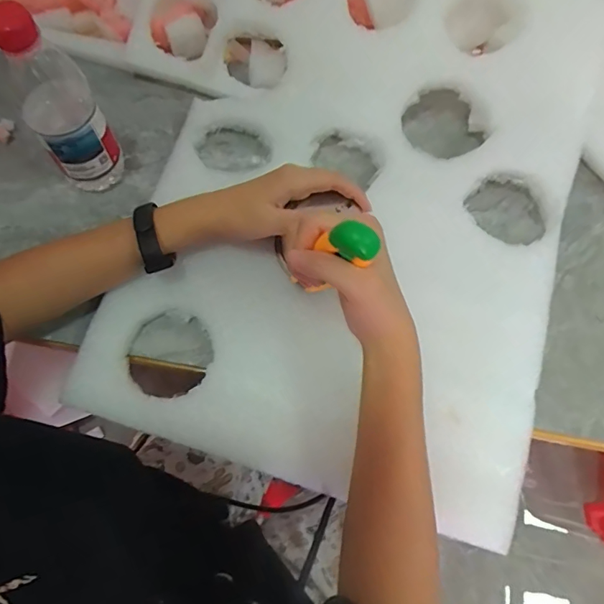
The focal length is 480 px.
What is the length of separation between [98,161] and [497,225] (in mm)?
386

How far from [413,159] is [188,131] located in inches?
8.97

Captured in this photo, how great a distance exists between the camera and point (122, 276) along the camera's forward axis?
41.4cm

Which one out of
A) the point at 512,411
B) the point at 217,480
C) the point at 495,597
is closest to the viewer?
the point at 512,411

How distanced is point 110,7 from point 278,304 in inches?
16.04

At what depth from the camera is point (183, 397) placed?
0.395 m

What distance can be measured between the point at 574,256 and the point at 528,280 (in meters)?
0.068

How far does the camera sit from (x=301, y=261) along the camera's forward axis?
30.3cm

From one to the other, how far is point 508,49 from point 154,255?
15.28 inches

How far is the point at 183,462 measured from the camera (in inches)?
22.21

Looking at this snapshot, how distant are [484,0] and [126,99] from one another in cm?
39.8

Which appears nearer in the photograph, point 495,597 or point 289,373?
point 289,373

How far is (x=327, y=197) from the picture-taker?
1.301ft

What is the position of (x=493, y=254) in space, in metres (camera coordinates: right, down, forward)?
(0.174, -0.043, 0.448)

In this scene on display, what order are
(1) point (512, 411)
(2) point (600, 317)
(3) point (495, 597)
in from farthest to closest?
(3) point (495, 597), (2) point (600, 317), (1) point (512, 411)

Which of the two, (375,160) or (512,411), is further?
(375,160)

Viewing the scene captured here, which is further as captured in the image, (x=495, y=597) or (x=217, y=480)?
(x=495, y=597)

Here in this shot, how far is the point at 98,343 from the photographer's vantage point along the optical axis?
402mm

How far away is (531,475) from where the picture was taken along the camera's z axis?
106.9 centimetres

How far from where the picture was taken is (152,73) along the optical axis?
1.718 ft

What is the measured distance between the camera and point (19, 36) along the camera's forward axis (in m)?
0.333

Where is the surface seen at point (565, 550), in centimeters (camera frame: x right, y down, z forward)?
(55.0, 52.2, 103.1)

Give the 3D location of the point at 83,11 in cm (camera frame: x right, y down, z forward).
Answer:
(-26.1, -34.6, 55.7)
